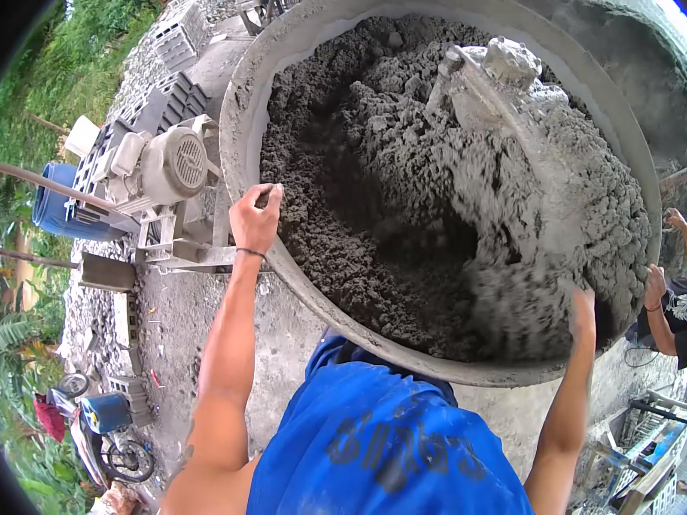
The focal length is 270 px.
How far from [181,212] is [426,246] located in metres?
0.896

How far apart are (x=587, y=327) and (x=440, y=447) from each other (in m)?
0.354

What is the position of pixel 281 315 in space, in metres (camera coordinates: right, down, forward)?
(-0.367, 0.340, 1.509)

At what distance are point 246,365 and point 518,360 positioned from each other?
0.582 metres

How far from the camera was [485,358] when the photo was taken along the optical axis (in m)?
0.539

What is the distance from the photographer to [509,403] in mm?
1310

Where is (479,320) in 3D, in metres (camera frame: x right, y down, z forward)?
(0.320, 0.147, 0.556)

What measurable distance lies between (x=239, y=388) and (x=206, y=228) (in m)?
1.101

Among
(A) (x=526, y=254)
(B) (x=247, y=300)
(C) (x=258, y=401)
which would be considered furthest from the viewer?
(C) (x=258, y=401)

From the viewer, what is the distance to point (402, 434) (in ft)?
0.715

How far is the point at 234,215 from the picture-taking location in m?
0.380

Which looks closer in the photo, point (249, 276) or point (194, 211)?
point (249, 276)

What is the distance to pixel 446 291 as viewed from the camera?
626 millimetres

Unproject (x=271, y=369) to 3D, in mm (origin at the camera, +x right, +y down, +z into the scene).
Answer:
(-441, 668, 1465)

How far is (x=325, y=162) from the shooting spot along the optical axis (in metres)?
0.752

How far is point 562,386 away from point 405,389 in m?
0.303

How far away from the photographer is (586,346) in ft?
0.962

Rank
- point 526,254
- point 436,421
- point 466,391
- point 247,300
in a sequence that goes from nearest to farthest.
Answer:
point 436,421, point 247,300, point 526,254, point 466,391

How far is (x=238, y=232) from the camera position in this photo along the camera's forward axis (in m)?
0.386

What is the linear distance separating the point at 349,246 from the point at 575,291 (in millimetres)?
531

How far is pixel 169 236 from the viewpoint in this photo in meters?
0.841

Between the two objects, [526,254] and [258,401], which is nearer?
[526,254]
